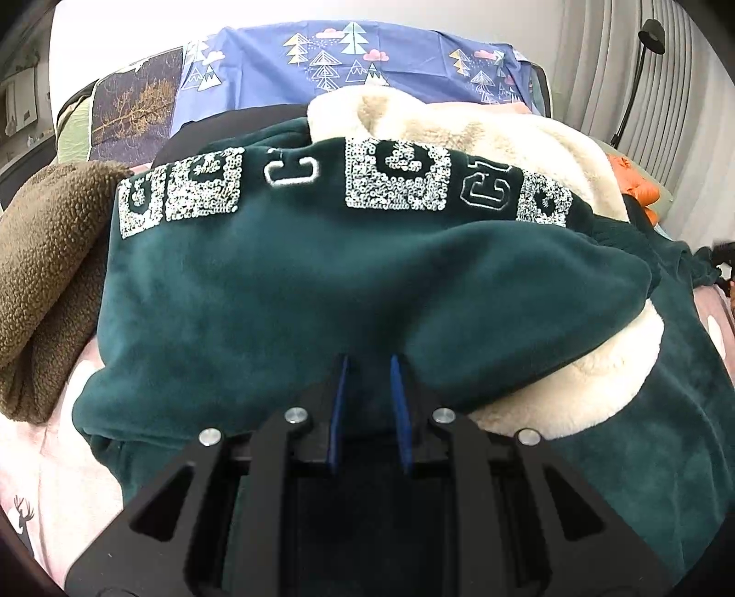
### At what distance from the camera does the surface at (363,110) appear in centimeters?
Depth: 15.5 centimetres.

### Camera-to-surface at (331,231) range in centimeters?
The surface at (331,231) sits about 12.2 centimetres away.

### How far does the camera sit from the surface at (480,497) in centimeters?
I'd say 4.4 centimetres.

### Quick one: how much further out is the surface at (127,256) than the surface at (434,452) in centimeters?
Something like 5.0 centimetres.

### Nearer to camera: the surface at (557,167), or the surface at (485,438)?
The surface at (485,438) is closer.

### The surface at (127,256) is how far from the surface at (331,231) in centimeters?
It's about 11.9 centimetres.

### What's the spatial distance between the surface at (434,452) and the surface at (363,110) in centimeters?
Roughly 18.5 centimetres in a straight line.

